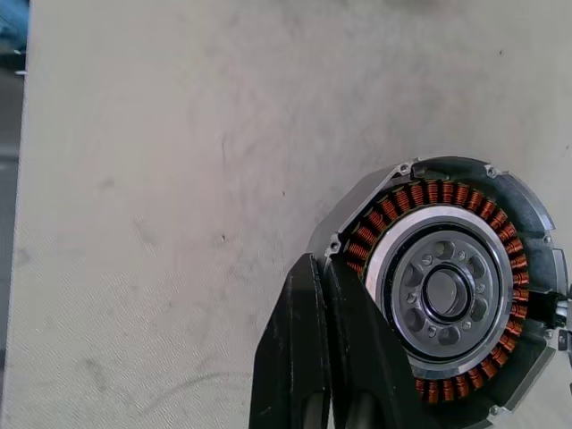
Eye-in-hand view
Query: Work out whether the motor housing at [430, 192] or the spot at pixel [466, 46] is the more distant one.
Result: That would be the spot at pixel [466, 46].
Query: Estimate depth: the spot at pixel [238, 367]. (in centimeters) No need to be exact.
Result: Approximately 15cm.
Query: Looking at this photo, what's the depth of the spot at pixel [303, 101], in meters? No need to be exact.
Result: The spot at pixel [303, 101] sits about 0.18m away.
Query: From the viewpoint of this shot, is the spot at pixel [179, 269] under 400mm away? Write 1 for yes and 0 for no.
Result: 1
